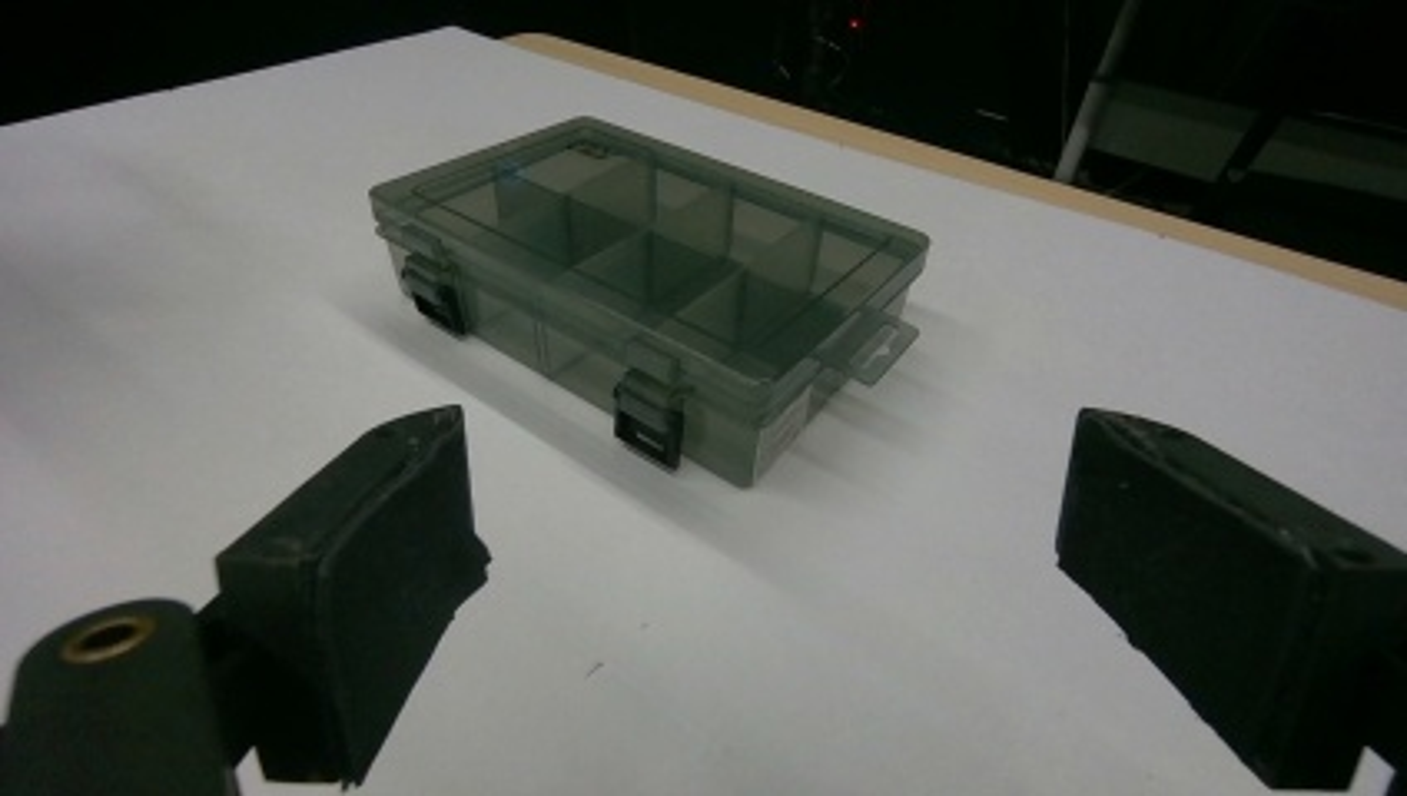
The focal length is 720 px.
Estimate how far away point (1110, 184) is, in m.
1.779
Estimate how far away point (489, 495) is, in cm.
24.4
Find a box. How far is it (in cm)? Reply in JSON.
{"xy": [671, 280], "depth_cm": 30.7}
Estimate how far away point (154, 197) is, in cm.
38.9
